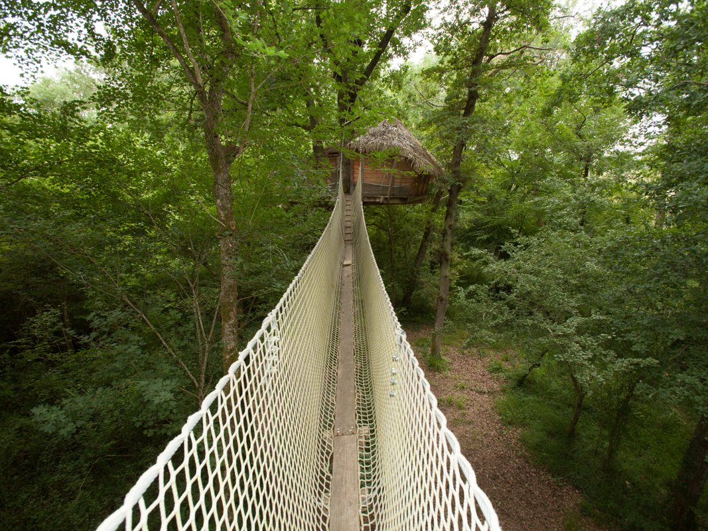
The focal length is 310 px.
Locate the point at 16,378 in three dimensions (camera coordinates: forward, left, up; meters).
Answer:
(3.11, 3.39, -1.14)

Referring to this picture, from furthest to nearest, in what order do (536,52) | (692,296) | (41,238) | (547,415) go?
(536,52)
(547,415)
(692,296)
(41,238)

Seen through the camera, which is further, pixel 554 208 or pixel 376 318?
pixel 554 208

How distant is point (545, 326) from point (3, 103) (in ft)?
16.9

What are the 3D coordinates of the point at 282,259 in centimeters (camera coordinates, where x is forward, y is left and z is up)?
(270, 63, 5)

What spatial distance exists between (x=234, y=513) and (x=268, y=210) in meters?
2.32

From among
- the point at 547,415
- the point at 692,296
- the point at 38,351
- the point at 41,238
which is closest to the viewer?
the point at 41,238

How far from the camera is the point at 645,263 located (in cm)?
268

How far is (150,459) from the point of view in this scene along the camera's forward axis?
2812 millimetres

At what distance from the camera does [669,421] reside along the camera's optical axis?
14.5ft

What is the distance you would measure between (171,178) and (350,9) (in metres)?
1.84

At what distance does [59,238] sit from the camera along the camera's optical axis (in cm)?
213

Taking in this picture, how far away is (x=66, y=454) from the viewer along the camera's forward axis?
262 centimetres

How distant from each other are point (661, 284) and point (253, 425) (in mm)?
3096

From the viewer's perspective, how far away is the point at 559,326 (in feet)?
11.2

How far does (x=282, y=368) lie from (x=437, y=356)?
5.36 meters

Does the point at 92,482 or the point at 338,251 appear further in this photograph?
the point at 338,251

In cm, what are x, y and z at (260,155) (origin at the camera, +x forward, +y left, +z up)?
(278, 84, 99)

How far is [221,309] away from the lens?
2.43 m

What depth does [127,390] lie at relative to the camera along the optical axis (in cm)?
267

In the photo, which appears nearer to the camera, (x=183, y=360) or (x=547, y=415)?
(x=183, y=360)

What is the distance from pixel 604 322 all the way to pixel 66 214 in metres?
5.09

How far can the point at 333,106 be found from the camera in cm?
251
